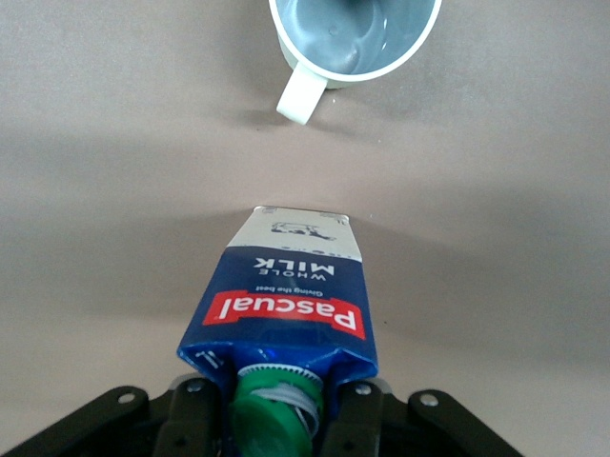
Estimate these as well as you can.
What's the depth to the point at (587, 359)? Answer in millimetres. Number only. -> 344
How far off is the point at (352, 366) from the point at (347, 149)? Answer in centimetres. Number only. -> 19.6
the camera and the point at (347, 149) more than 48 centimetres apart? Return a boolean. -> false
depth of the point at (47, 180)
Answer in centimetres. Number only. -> 27.8
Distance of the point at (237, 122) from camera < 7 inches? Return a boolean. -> false
